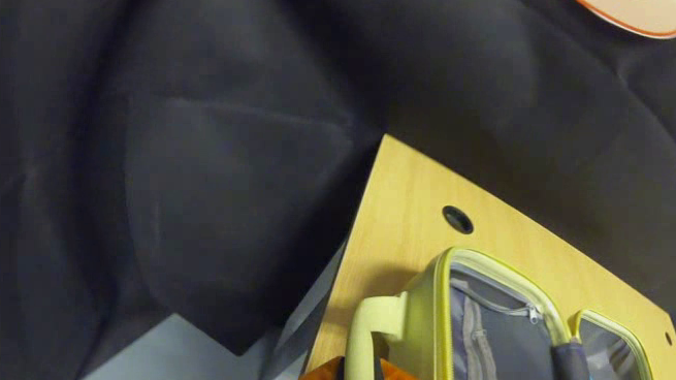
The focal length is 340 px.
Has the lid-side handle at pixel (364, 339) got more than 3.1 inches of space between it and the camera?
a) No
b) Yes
b) Yes

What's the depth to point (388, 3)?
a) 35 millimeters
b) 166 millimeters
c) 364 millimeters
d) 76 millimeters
c) 364 millimeters

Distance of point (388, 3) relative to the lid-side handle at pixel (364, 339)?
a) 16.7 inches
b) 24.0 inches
a) 16.7 inches

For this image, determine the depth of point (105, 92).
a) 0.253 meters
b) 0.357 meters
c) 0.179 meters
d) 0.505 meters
b) 0.357 meters

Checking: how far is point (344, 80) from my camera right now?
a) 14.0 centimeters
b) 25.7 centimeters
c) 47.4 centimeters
c) 47.4 centimeters

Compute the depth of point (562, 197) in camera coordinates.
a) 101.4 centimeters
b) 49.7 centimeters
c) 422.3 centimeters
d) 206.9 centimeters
b) 49.7 centimeters

